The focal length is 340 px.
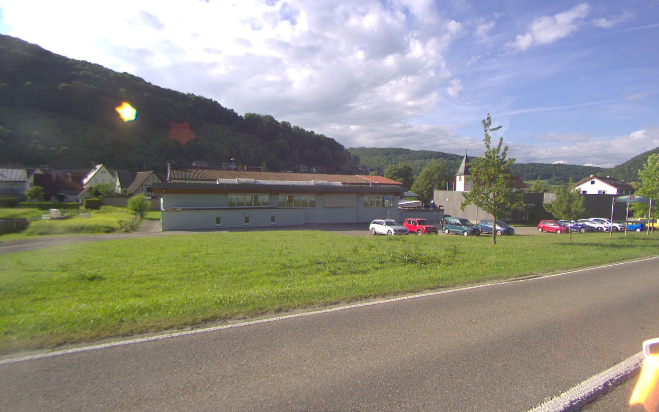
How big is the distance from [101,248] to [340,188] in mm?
31818

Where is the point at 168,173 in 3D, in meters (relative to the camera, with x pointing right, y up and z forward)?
(-25.40, 5.21, 52.59)

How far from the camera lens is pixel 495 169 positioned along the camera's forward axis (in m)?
18.9

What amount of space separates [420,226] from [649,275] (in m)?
24.0

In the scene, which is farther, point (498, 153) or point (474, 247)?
point (498, 153)

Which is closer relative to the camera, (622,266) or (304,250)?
(622,266)

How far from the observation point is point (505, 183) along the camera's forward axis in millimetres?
19412

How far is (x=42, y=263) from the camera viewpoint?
11283 mm

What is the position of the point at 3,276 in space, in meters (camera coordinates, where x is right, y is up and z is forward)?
(-8.22, -1.65, 8.46)

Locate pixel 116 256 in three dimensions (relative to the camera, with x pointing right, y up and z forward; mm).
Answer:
(-8339, -1807, 13107)

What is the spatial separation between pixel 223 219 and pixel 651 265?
3466cm

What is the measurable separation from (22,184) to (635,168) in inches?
4222

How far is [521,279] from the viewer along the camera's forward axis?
725 centimetres

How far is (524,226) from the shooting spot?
45928 millimetres

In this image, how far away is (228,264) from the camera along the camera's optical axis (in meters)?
10.8

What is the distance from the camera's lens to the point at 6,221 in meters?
32.9

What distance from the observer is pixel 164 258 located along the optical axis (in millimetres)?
12483

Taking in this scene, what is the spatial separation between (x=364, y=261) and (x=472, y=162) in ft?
41.8

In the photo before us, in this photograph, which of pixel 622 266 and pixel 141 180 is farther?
pixel 141 180

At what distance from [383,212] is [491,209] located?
29.1 metres

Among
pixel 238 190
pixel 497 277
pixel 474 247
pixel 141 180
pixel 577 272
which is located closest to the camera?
pixel 497 277

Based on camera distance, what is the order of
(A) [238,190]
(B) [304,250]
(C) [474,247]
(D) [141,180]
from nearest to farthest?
(B) [304,250] < (C) [474,247] < (A) [238,190] < (D) [141,180]

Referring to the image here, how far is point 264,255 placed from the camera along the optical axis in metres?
12.4
